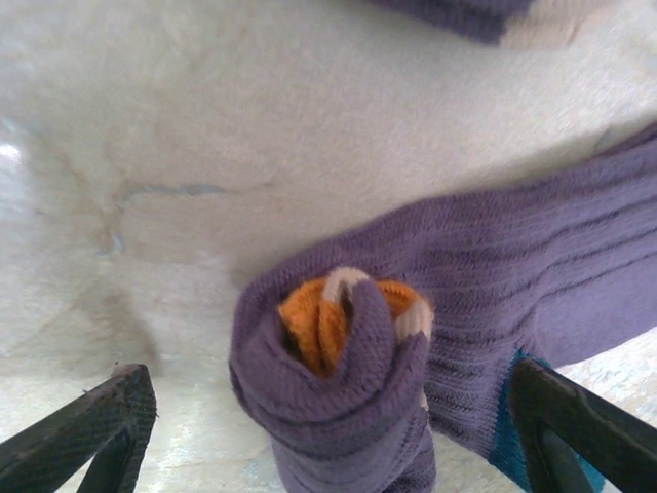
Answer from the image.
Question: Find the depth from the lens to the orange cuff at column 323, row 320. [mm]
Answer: The distance from the camera to the orange cuff at column 323, row 320 is 81 millimeters.

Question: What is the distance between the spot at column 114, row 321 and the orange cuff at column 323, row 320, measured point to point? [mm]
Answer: The vector from the spot at column 114, row 321 to the orange cuff at column 323, row 320 has a length of 50 millimeters.

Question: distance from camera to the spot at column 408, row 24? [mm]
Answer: Seen from the camera, the spot at column 408, row 24 lies at a depth of 76 millimeters.

